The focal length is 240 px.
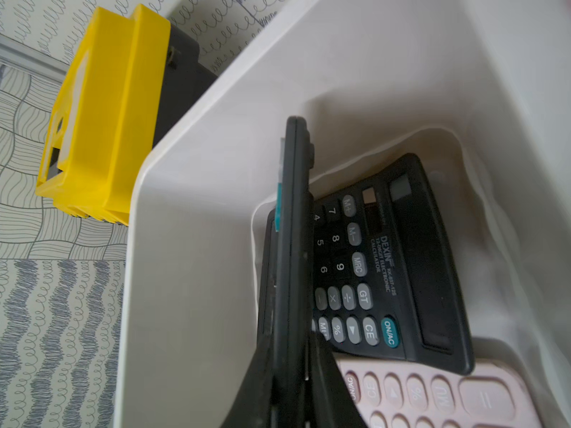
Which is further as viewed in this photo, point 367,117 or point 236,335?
point 236,335

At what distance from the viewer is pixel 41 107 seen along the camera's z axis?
45.8cm

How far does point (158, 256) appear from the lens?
174 millimetres

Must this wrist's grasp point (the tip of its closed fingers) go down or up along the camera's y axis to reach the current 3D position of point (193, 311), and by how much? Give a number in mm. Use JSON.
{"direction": "down", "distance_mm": 20}

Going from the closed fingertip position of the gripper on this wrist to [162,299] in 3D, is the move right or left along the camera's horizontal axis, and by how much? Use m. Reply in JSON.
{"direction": "left", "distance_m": 0.088}

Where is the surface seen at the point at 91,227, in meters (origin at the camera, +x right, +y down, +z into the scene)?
(-0.411, 0.027, 0.516)

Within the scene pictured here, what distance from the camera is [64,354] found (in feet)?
1.601

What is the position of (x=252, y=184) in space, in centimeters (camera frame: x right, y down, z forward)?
(-2.7, -2.3, 19.9)

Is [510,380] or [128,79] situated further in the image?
[128,79]

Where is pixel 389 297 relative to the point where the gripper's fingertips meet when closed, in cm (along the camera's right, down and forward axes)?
(6.7, 0.2, 6.2)

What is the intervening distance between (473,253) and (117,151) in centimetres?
26.7

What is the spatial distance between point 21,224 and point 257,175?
1.712 ft

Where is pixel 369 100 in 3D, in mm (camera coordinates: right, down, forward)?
(43, -55, 121)

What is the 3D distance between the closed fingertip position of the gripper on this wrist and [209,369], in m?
0.120

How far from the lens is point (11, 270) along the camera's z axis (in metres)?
0.432

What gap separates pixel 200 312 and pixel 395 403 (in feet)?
0.477

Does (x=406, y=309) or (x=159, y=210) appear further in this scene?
(x=159, y=210)

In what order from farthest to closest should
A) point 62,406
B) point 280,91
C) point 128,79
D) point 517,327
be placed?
point 62,406, point 128,79, point 517,327, point 280,91

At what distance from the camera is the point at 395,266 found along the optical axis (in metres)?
0.157

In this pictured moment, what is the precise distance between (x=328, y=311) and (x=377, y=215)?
0.269 ft

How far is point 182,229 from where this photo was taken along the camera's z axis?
0.624ft

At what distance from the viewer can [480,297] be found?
150 millimetres

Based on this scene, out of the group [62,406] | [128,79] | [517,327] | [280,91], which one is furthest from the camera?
[62,406]

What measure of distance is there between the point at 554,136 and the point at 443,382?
15.1 cm

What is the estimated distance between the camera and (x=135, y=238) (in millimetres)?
166

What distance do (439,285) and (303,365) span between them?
9.8cm

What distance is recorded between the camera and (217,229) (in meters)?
0.213
